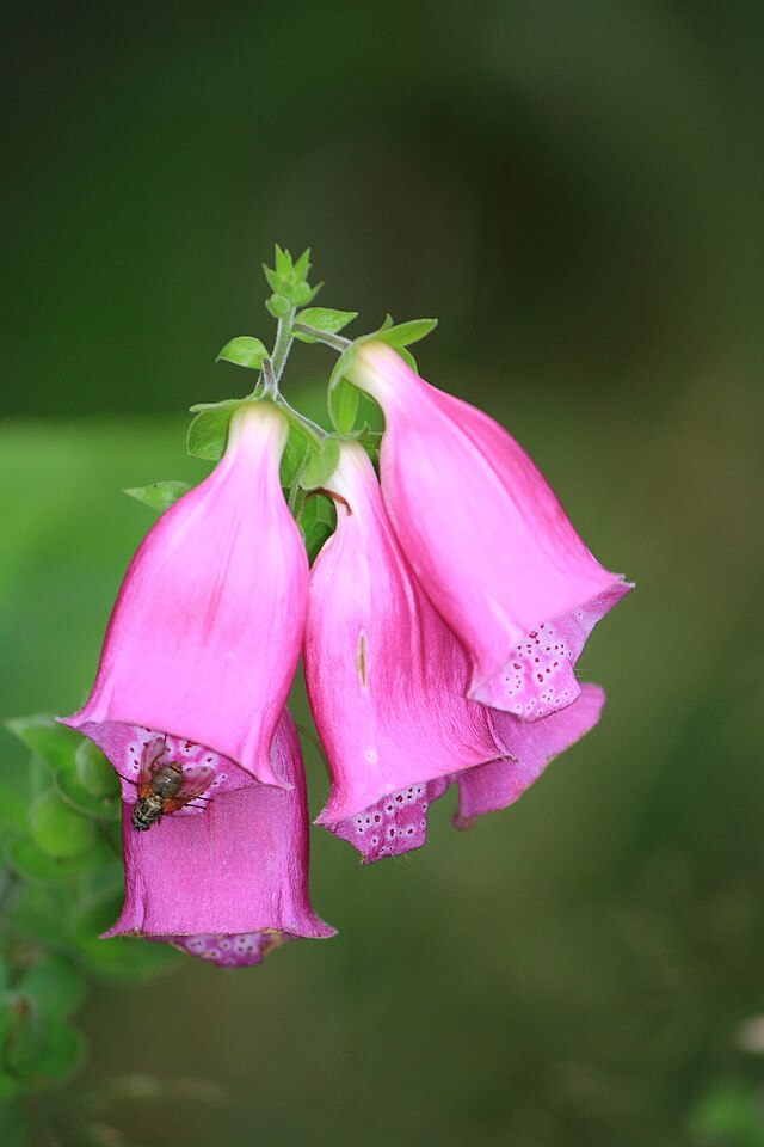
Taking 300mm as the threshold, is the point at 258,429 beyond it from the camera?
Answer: Nope
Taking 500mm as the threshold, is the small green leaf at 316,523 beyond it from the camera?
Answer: Nope
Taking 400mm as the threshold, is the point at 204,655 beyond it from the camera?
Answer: Nope
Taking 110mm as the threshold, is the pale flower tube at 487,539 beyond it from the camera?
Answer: Yep
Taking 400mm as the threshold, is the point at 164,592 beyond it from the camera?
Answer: Nope
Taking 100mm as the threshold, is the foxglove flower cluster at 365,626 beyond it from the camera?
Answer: Yep
